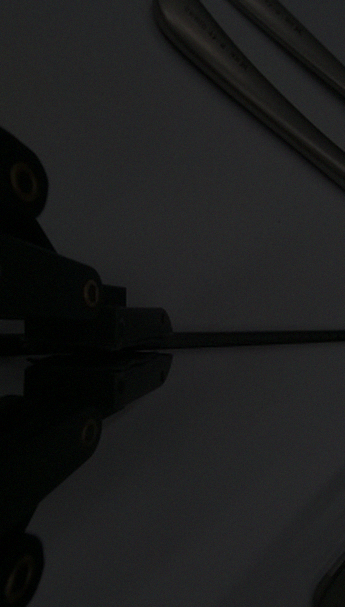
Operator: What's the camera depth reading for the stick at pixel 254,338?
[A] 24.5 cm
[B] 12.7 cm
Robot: B
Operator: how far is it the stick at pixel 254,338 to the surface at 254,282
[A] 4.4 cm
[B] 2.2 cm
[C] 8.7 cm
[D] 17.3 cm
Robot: B
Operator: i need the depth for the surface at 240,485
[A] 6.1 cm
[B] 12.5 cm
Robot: B
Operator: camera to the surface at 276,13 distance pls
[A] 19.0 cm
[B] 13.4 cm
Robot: B
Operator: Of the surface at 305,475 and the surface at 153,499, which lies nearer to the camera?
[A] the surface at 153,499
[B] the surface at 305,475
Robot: A
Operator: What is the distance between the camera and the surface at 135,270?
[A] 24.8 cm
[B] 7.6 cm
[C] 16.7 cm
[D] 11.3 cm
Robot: D
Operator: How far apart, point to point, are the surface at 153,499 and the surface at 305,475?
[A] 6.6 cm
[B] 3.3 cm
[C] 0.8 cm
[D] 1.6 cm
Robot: A
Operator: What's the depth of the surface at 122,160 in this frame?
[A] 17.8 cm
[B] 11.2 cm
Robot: B
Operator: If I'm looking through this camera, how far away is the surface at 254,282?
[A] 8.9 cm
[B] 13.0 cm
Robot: B
